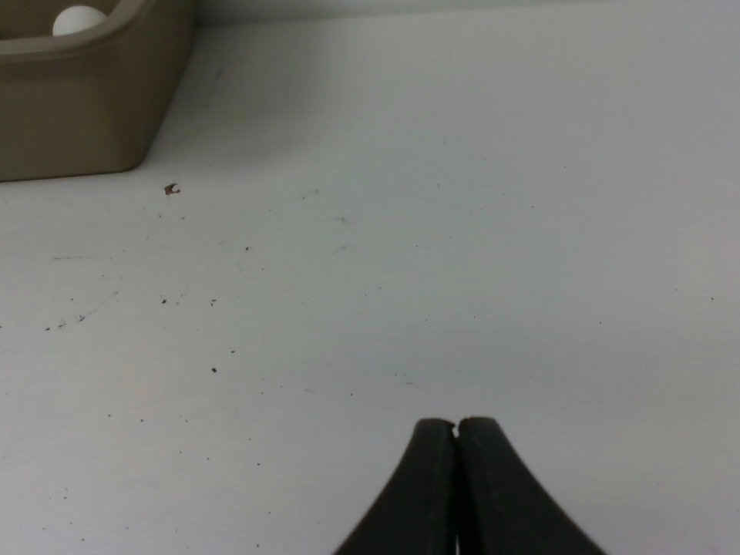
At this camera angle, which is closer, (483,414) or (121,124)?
(483,414)

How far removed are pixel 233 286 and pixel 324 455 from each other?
0.343 feet

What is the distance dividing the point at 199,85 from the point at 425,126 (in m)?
0.16

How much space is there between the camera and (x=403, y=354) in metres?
0.29

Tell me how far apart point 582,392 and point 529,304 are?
5.1 cm

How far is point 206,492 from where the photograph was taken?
0.26m

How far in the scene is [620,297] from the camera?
300 millimetres

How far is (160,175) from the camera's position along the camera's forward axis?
0.40 m

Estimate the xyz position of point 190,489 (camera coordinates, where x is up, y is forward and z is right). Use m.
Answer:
(-0.077, 0.261, -0.065)

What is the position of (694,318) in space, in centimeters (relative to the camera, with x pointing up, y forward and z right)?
(-1.8, 28.7, 13.8)

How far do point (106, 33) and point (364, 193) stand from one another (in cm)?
13.9

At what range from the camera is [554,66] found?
447mm

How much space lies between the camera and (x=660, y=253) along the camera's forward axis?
0.32m

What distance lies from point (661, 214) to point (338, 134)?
189 mm

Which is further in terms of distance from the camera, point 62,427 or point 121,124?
point 121,124

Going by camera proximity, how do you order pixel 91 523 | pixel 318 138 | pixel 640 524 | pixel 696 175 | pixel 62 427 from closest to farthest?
pixel 640 524, pixel 91 523, pixel 62 427, pixel 696 175, pixel 318 138

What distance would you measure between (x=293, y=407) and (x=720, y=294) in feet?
0.62

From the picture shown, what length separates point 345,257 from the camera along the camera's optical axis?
13.29 inches

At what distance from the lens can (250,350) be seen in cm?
30.3

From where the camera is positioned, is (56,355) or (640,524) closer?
(640,524)

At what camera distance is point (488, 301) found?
30.8cm

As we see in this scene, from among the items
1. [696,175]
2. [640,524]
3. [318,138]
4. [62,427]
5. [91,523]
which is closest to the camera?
[640,524]

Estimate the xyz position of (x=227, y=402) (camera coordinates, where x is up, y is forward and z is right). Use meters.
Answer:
(-0.050, 0.285, -0.057)
